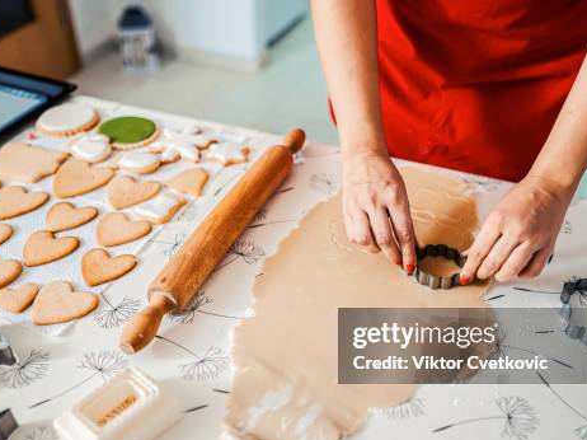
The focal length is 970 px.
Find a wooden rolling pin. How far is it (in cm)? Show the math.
Pixel: (211, 240)
Edges: (122, 350), (303, 131)
Size in the image = sqrt((303 - 122)^2 + (350 - 131)^2) = 284 px
Physical size ≈ 32.1 cm
Distance from the camera = focal length * physical size / size in the image = 970 * 32.1 / 284 = 109.6 cm
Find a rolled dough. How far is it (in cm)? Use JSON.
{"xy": [306, 330], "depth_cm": 103.3}
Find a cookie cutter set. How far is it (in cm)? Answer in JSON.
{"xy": [117, 421], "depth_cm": 92.3}
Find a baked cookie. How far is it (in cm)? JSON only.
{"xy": [23, 163], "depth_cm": 126.3}
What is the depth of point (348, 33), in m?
1.171
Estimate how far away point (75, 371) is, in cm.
100.1
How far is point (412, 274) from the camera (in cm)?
109.1
